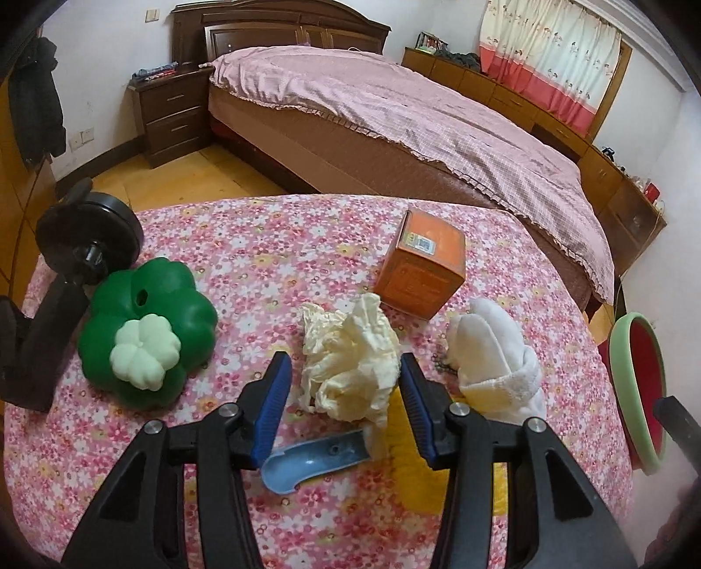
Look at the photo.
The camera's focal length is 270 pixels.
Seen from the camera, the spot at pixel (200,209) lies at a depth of 20.0 cm.
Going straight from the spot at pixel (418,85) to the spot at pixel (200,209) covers 175.0 cm.
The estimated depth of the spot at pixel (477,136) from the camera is 78.1 cm.
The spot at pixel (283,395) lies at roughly 10.0 cm from the camera.
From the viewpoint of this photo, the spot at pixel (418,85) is 130.6 cm away.
